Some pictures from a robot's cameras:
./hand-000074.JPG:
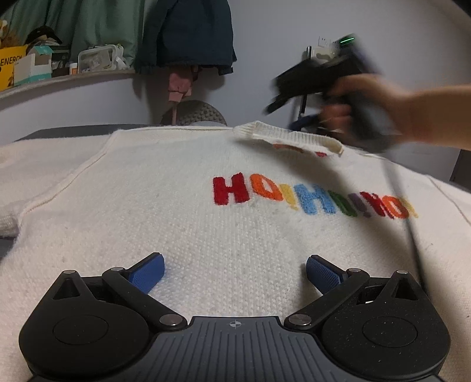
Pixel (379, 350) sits 1.6 inches from the camera.
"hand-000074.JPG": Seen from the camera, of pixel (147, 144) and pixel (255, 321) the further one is pixel (147, 144).
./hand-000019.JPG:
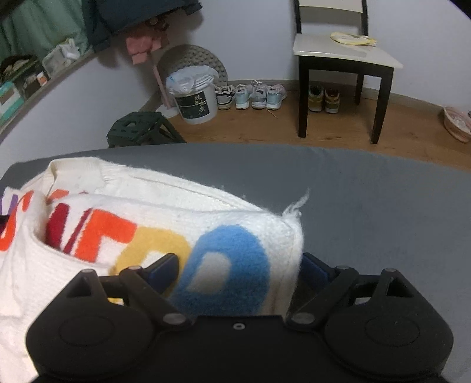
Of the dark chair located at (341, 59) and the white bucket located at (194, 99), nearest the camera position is the dark chair.
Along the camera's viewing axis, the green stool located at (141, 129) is 31.1 inches out.
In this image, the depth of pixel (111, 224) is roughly 6.2 inches.
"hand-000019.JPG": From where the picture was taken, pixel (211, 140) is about 40.7 inches away.
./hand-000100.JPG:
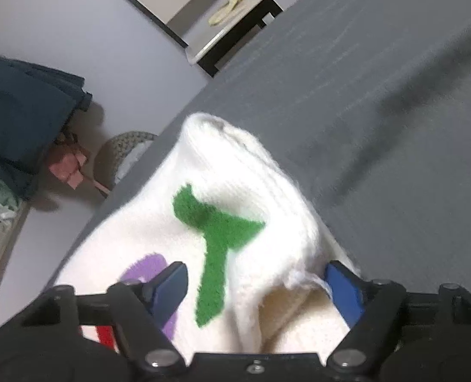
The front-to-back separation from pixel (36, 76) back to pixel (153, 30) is 10.5 inches.
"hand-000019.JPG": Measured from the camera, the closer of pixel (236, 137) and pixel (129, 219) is pixel (129, 219).
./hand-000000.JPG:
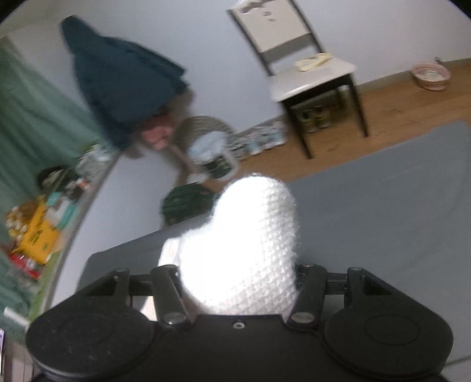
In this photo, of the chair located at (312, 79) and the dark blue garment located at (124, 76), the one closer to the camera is the chair.
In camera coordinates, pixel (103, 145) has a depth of 45.6 inches.
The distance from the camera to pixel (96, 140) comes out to 44.0 inches.
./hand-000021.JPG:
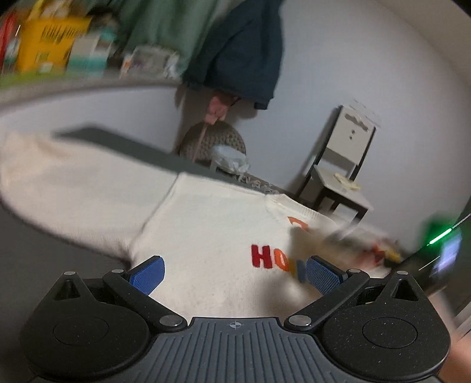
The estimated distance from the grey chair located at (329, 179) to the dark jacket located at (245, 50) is 36.6 inches.
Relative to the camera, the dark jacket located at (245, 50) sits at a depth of 39.2 inches.
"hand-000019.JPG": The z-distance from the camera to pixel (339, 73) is 39.2 inches.
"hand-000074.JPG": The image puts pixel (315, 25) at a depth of 42.6 inches.
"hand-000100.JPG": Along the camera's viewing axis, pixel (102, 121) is 62.3 inches out.
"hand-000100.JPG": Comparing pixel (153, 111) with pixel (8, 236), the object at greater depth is pixel (153, 111).
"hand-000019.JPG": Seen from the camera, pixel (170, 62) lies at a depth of 43.4 inches.
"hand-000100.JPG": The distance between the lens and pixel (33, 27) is 47.8 inches.
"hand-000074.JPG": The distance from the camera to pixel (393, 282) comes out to 2.9 inches.
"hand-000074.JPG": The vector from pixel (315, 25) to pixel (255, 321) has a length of 67.5 inches.
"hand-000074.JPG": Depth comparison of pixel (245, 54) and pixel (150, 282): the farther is pixel (245, 54).
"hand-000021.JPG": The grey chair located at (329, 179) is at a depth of 52.0 inches.
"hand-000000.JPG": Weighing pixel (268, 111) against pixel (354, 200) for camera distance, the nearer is pixel (354, 200).
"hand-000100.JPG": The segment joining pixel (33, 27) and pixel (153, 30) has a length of 25.9 inches.
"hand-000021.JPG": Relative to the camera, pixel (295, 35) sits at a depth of 47.7 inches.
